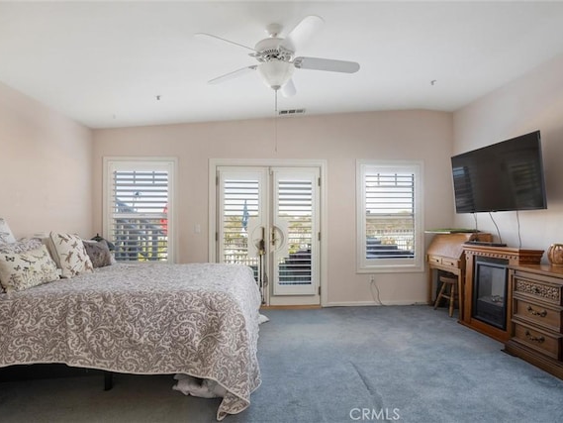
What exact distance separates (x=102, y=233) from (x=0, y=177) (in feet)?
5.40

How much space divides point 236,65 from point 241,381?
2.55 meters

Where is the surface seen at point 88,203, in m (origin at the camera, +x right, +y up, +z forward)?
(-2.57, 0.11, 4.38)

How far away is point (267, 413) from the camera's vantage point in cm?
204

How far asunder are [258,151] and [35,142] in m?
2.50

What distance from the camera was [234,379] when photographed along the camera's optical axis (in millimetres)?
1991

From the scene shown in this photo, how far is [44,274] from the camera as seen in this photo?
98.8 inches

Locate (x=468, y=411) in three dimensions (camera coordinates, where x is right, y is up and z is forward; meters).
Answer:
(1.18, -1.27, 2.04)

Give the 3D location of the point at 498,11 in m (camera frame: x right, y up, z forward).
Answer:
(1.58, 1.46, 2.35)

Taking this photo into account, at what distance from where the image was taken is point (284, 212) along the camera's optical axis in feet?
14.9

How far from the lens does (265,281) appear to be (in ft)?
14.8

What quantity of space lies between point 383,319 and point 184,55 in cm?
352

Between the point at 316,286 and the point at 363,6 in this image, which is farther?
the point at 316,286

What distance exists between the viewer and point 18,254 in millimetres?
2444

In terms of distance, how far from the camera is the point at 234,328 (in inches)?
81.3

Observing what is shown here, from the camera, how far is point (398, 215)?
15.1ft

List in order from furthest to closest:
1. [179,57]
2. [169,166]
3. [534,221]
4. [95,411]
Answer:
[169,166] → [534,221] → [179,57] → [95,411]

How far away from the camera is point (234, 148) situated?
4.54 meters

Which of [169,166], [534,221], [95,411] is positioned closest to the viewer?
[95,411]

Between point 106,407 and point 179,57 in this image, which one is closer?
point 106,407

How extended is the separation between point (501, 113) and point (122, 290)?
4309 mm

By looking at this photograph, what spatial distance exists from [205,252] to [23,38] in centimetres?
292

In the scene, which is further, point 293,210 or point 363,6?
point 293,210
